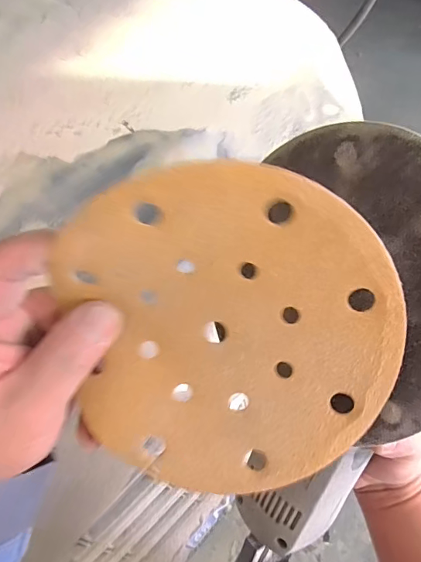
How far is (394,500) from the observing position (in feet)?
1.024

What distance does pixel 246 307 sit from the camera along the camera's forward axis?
0.177 metres

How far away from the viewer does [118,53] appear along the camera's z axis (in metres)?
0.788

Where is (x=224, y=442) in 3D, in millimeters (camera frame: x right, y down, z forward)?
(6, 72, 188)

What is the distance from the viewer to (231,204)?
0.501ft

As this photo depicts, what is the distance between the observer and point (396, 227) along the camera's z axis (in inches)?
6.89

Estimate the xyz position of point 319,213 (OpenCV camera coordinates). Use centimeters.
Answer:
(3.6, -2.2, 14.8)

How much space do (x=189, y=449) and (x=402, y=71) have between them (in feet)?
8.615

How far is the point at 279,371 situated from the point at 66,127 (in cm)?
64.0

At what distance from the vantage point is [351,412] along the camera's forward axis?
0.177m

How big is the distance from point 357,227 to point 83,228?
0.096 meters

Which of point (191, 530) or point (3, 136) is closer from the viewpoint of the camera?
point (3, 136)

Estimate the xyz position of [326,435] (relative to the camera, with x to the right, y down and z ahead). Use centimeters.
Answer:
(4.9, 6.6, 18.0)

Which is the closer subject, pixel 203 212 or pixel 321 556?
pixel 203 212

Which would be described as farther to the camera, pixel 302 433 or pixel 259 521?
pixel 259 521

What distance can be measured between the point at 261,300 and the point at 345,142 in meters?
0.077

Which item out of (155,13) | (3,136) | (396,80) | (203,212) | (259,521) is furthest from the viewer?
(396,80)

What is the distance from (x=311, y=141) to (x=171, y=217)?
85mm

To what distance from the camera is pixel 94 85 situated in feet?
2.457

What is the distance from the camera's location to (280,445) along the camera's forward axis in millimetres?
185

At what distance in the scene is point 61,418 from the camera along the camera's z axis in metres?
0.197

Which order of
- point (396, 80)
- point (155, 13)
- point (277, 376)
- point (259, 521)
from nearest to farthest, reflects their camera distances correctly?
point (277, 376)
point (259, 521)
point (155, 13)
point (396, 80)

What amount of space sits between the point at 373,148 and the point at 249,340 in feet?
0.303
